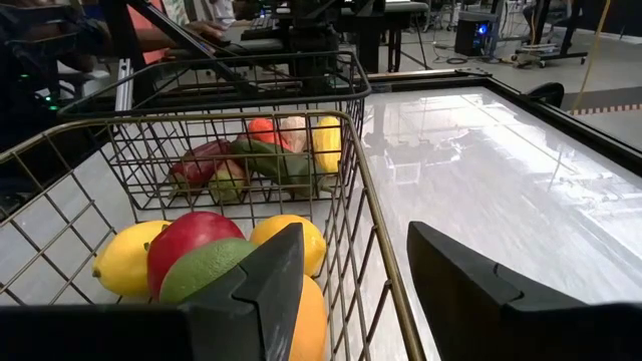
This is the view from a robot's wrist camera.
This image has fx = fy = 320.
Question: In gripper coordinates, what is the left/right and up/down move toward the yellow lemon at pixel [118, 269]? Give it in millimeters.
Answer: Left 147 mm, down 77 mm

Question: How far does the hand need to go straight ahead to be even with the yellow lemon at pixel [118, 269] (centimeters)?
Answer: 8.8 cm

